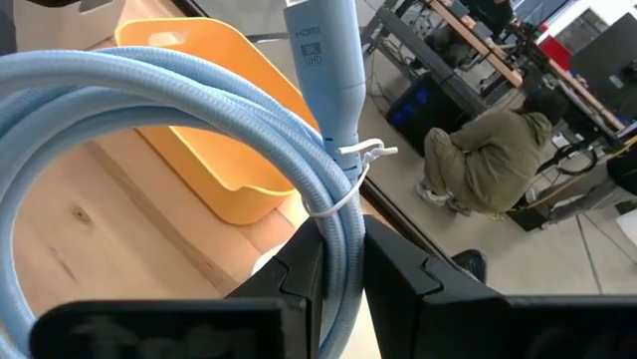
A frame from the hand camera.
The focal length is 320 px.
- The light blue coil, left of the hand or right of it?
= left
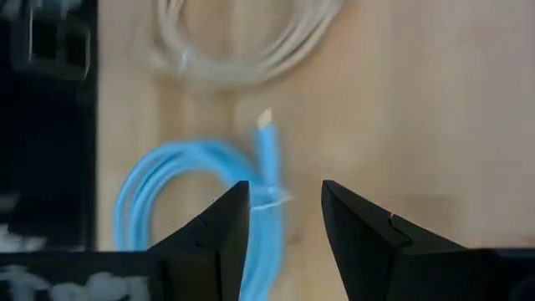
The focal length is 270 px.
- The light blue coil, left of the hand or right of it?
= left
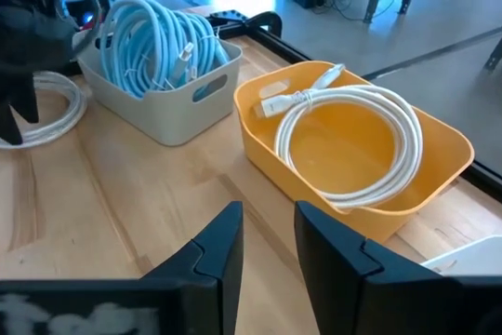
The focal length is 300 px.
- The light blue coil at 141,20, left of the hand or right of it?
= left
